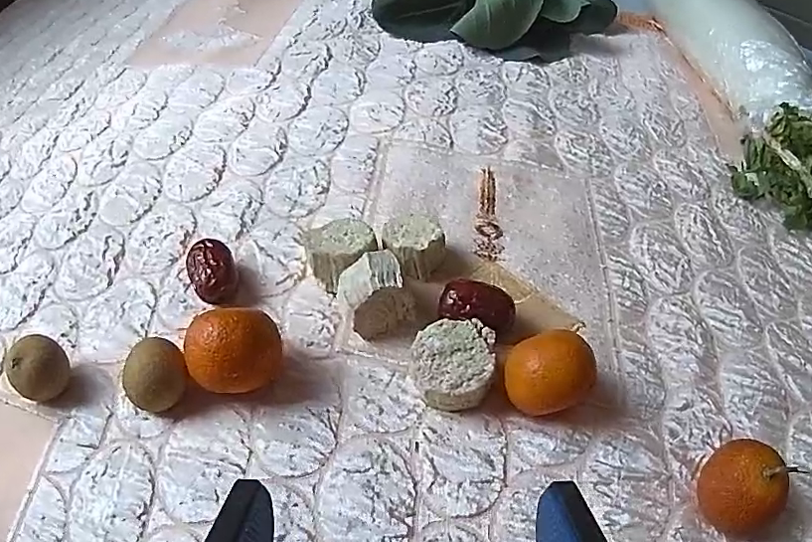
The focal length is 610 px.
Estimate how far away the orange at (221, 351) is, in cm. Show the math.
Actual size ~ 3.2 cm
Opposite edges: (183, 351), (282, 351)
Size in the image = 282 - 183 = 99 px
Depth = focal length * actual size / size in the image = 610 * 3.2 / 99 = 19.7 cm
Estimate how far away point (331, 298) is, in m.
0.234
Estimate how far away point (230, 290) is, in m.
0.224
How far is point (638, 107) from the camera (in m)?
0.330
